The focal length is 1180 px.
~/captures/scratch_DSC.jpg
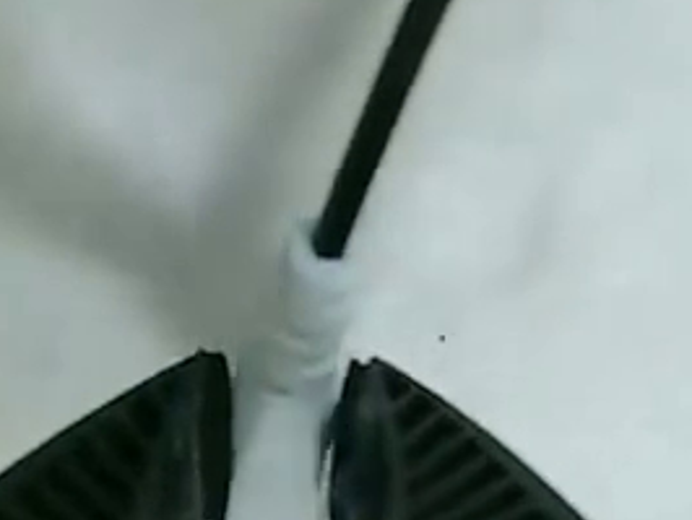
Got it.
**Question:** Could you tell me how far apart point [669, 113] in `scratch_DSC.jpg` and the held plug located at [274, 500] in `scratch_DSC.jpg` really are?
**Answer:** around 5.5 cm

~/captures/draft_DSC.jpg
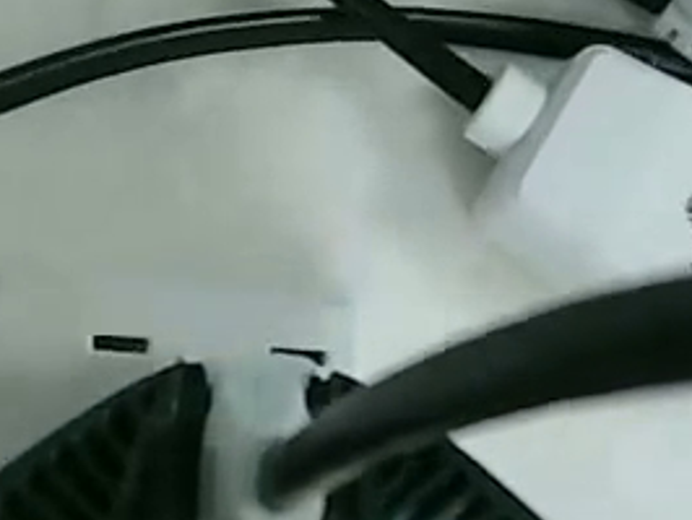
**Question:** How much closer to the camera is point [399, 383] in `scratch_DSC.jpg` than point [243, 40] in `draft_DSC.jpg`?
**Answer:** 3.8 cm

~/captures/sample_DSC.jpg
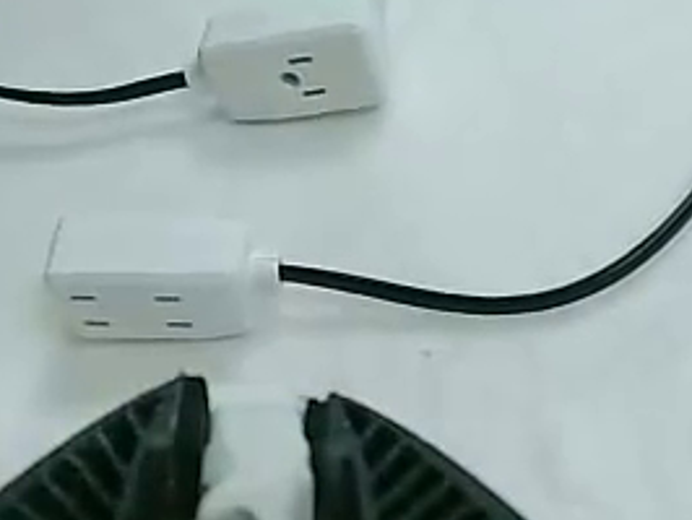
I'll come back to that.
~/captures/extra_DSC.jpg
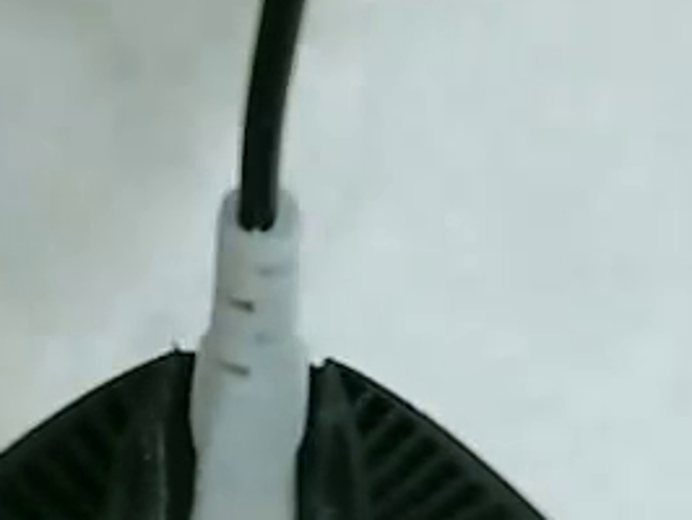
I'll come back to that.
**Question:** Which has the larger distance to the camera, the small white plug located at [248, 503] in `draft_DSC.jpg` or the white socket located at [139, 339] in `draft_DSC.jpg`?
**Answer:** the white socket

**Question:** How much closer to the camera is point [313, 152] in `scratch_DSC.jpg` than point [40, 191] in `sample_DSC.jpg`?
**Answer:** 21.1 cm

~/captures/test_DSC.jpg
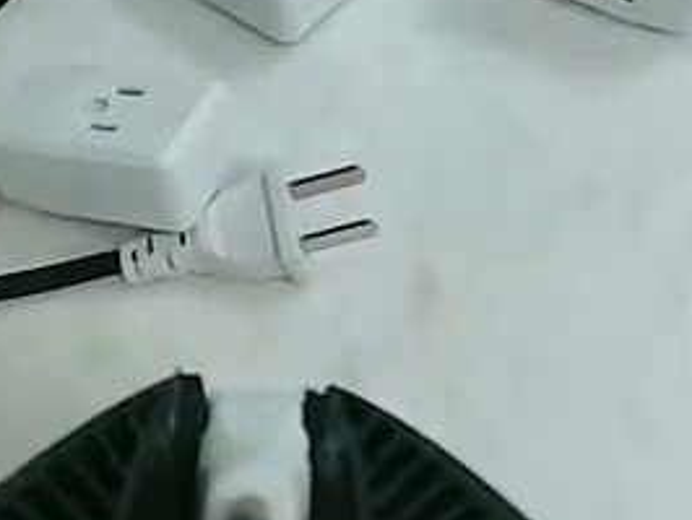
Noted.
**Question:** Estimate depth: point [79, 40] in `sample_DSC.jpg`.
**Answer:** around 35.0 cm

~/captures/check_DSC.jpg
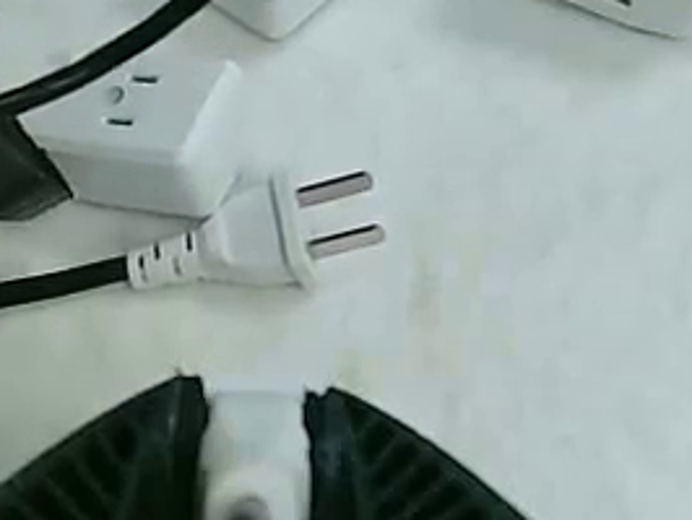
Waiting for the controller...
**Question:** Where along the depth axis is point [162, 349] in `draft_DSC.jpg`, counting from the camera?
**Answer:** around 14.3 cm

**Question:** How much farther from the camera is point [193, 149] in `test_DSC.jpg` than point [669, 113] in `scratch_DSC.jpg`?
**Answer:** 11.6 cm

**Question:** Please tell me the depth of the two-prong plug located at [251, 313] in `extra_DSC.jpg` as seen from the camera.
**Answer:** around 12.0 cm

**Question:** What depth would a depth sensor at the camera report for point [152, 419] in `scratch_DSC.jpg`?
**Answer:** around 11.6 cm

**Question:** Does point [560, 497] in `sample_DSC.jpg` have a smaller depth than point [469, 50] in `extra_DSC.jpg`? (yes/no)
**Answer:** no

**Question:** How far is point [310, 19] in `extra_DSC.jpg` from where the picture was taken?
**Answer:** around 13.6 cm

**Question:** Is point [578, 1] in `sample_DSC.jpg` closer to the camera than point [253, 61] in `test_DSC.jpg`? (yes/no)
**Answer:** no

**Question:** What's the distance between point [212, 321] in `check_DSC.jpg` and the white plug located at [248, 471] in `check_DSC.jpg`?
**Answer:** around 11.3 cm

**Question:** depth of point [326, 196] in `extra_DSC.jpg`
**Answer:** around 15.2 cm

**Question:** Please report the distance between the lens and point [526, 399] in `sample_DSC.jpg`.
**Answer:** around 25.8 cm

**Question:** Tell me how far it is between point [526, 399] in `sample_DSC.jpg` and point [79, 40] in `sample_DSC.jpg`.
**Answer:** around 17.8 cm

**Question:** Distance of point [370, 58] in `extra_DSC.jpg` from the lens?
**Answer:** around 13.9 cm

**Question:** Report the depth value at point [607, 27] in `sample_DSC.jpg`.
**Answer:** around 30.5 cm

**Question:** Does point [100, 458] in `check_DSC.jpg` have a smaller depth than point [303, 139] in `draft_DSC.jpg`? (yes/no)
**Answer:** yes

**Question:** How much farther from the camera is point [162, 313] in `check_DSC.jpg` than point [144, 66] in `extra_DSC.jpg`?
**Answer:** 9.2 cm

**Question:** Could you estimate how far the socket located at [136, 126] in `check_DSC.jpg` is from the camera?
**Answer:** around 22.4 cm

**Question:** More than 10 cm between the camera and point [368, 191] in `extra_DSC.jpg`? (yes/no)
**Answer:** yes

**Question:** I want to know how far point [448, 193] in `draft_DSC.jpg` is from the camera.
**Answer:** around 16.9 cm

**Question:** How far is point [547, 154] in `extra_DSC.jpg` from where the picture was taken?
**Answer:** around 14.7 cm

